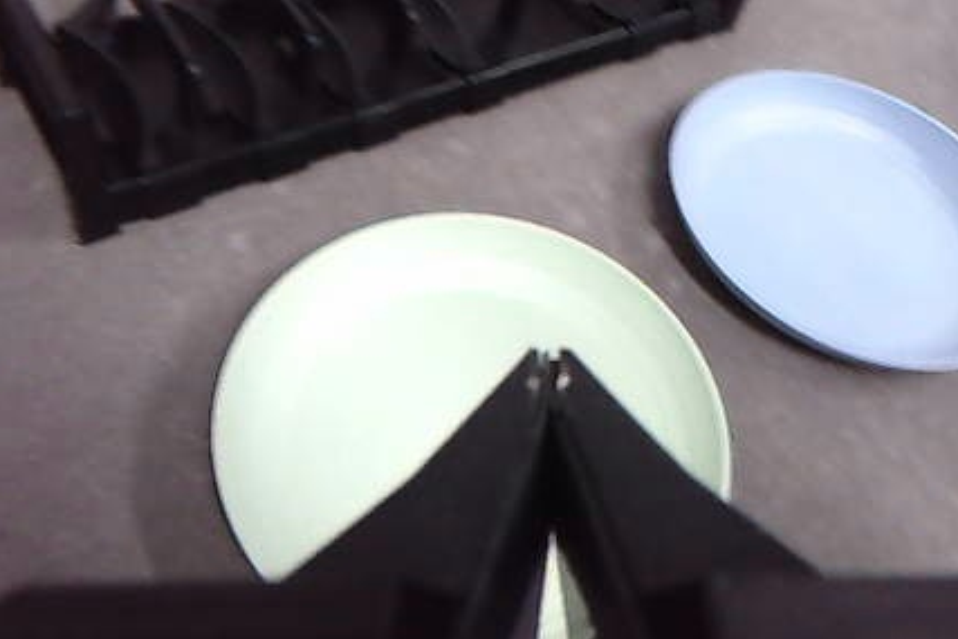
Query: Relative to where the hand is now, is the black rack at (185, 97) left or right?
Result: Left.
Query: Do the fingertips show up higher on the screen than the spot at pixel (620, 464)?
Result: Yes.
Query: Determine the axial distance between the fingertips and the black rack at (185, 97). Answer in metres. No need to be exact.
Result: 0.30 m.
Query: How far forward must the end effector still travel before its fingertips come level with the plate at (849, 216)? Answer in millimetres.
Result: 394 mm.
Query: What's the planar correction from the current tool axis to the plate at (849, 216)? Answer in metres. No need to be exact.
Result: Right by 0.16 m, down by 0.14 m.
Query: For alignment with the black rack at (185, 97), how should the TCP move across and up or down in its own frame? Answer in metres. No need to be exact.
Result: Left by 0.15 m, down by 0.05 m.
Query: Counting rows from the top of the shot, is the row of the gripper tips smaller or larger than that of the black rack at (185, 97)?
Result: Larger.
